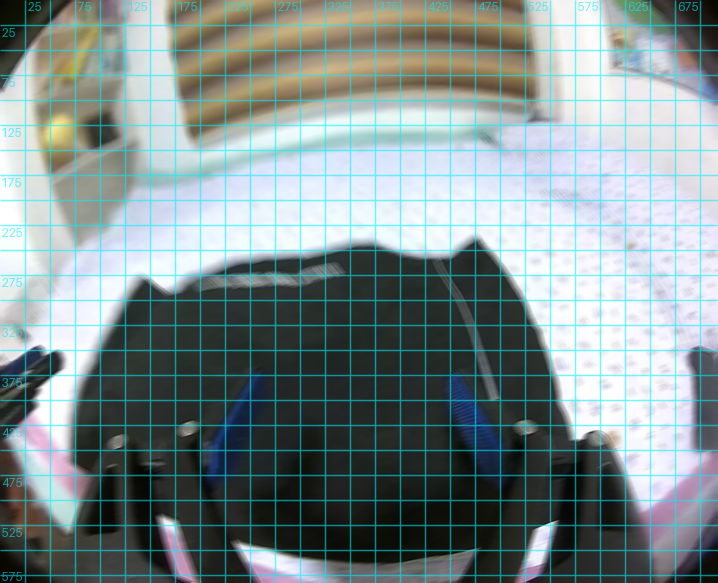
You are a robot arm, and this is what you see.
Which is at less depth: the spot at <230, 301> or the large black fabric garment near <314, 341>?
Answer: The large black fabric garment near <314, 341> is closest.
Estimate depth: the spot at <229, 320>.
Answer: Looks like 24.2 cm.
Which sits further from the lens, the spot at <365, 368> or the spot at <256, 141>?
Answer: The spot at <256, 141> is deeper.
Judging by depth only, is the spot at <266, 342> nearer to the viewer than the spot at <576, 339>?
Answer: Yes
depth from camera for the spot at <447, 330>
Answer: It's about 22.6 cm away.
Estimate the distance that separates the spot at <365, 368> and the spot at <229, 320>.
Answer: Looks like 13.7 cm.
